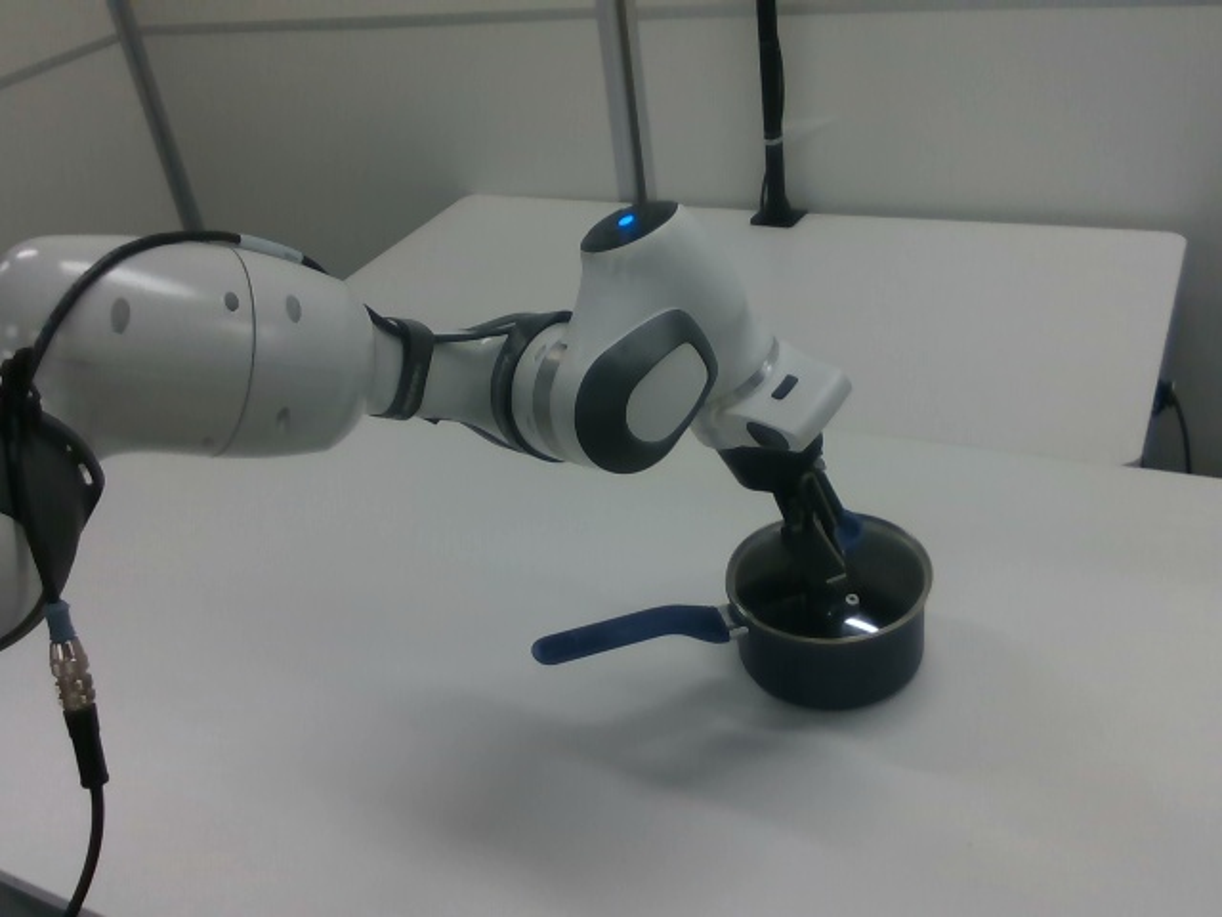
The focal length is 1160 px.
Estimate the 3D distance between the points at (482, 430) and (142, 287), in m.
0.311
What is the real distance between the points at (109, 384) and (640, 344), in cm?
31.4
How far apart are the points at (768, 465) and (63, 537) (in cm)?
48.6
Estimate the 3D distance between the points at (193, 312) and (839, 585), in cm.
53.4
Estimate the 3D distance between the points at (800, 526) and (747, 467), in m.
0.058
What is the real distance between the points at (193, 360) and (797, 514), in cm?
45.8
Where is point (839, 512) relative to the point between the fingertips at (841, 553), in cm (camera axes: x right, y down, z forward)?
0.4, -3.1, 2.6
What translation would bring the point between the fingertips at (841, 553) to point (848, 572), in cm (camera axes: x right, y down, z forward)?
-0.4, 1.1, -5.1
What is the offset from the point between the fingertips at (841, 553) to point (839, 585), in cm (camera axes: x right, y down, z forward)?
-1.2, 2.1, -5.1
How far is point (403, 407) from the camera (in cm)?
75.7
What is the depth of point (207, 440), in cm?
57.9
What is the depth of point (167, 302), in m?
0.545
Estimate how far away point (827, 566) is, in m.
0.865
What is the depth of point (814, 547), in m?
0.849
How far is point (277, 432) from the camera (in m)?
0.587
